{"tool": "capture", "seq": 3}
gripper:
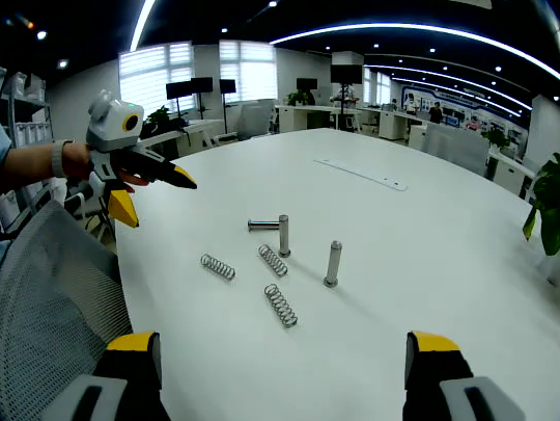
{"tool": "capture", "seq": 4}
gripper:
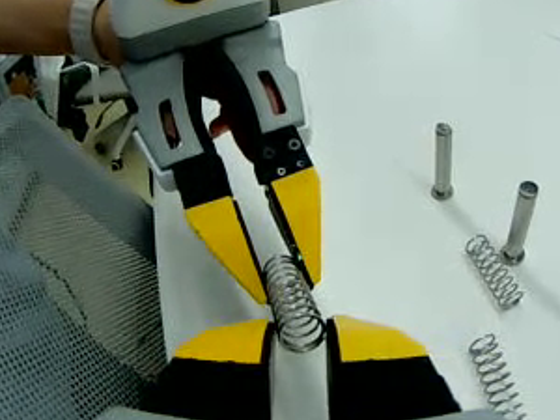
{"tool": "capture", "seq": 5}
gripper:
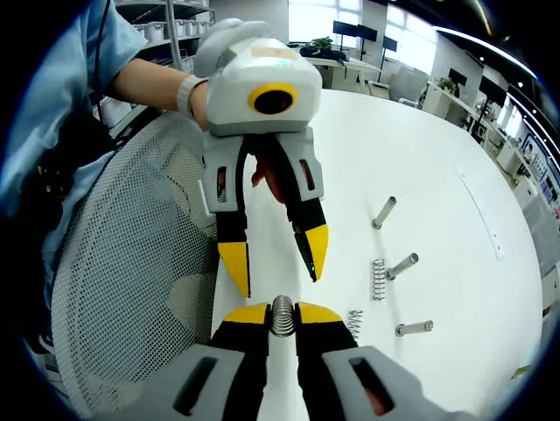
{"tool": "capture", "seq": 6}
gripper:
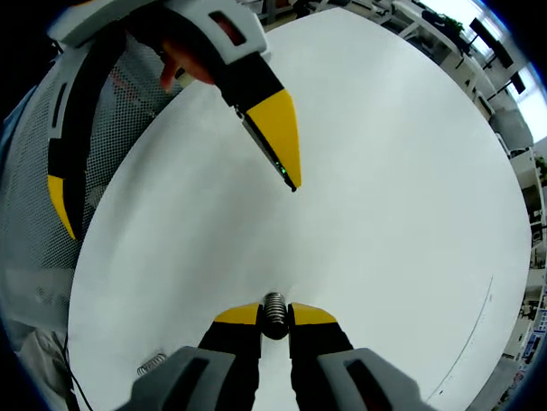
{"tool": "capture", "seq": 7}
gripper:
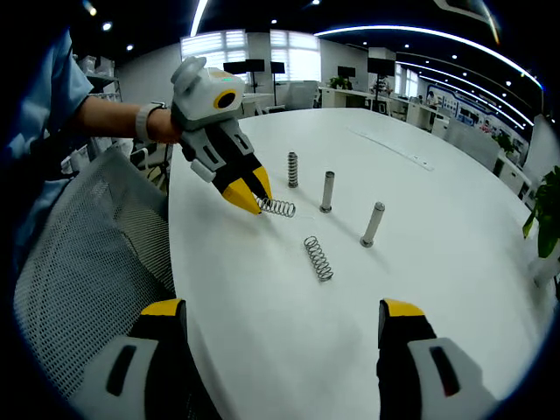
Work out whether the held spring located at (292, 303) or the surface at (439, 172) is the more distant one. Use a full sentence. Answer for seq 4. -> Of the held spring located at (292, 303) and the surface at (439, 172), the more remote from the camera is the surface at (439, 172).
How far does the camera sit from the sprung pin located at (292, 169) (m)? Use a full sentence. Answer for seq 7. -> Seen from the camera, the sprung pin located at (292, 169) lies at a depth of 0.288 meters.
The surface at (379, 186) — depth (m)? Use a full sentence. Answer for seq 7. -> The estimated depth of the surface at (379, 186) from the camera is 0.304 meters.
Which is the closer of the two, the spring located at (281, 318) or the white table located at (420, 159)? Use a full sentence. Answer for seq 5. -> Comparing how far the spring located at (281, 318) and the white table located at (420, 159) are from the camera, the nearer is the spring.
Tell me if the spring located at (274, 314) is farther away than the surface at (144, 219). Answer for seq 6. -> Nope
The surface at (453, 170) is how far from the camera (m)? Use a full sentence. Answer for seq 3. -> The estimated depth of the surface at (453, 170) from the camera is 0.671 meters.
